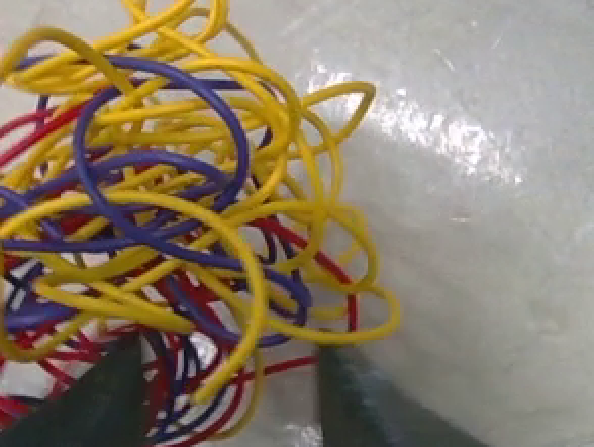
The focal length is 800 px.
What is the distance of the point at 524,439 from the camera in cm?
17.8

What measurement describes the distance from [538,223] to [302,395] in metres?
0.070

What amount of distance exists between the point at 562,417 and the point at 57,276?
0.377 feet

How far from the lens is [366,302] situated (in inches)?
7.73

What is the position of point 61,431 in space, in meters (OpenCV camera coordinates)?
(-0.028, 0.025, 0.092)

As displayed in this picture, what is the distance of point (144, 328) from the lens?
0.449 feet

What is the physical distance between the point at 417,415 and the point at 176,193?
0.054m

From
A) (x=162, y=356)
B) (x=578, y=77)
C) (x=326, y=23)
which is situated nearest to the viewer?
(x=162, y=356)

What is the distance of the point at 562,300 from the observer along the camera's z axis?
18.1 centimetres

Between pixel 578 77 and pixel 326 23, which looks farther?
pixel 326 23

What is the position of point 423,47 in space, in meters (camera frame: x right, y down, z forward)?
(0.031, -0.044, 0.203)

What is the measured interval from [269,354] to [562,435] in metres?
0.071

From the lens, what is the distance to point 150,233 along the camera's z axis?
12.4 cm

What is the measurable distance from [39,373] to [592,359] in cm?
14.9

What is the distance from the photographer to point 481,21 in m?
0.199

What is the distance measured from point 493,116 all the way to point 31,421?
0.136 m

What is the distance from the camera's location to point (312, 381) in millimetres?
198

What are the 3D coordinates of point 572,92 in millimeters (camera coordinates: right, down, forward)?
(63, -30, 188)

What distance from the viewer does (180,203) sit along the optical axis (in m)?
0.126

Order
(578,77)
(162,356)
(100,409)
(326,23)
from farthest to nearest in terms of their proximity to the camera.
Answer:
1. (326,23)
2. (578,77)
3. (162,356)
4. (100,409)

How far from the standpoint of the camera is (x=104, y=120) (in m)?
0.127

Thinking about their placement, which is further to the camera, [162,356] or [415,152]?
[415,152]
